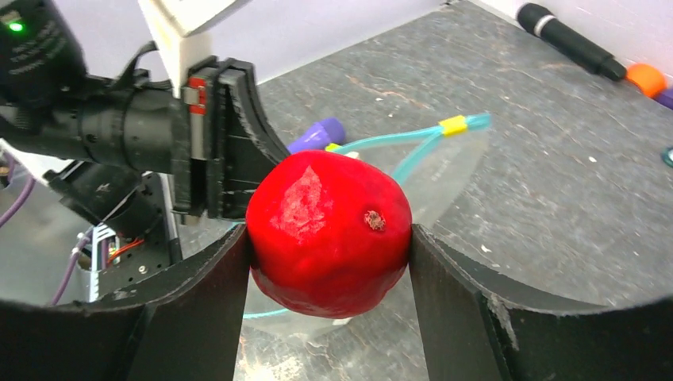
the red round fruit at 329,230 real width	6 centimetres
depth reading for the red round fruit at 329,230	12 centimetres
